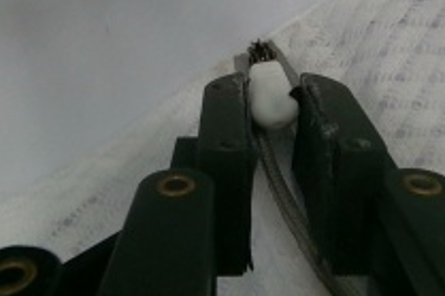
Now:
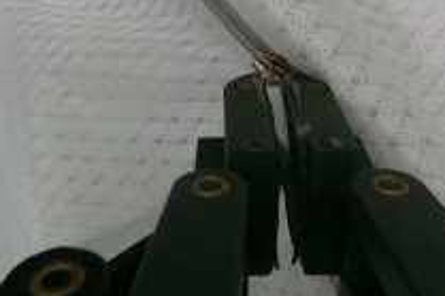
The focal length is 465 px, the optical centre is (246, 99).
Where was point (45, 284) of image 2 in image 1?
on the gripper
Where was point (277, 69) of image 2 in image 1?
moved
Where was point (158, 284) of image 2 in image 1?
on the gripper
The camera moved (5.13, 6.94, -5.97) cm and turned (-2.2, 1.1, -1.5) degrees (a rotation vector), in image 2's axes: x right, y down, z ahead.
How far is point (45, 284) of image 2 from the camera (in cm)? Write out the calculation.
Same point in image 1: it moves with the camera, so can't triangulate
Depth by eye ≈ 5.6 cm
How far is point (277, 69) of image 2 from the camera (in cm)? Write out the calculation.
Same point in image 1: it moved, so can't triangulate
Depth by eye ≈ 10.5 cm
